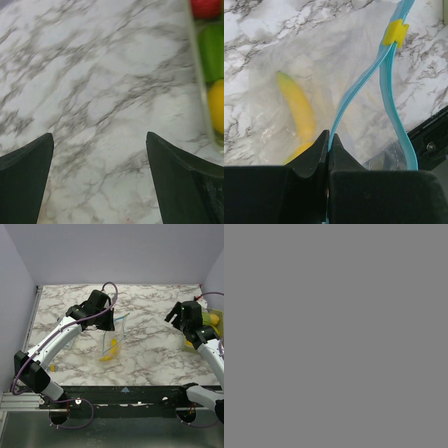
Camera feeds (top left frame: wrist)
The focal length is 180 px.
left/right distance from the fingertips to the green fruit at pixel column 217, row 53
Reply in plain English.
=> 17.3 cm to the right to line up with the green fruit at pixel column 217, row 53.
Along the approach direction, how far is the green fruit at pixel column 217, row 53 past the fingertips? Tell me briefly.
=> I'd say 15.9 cm.
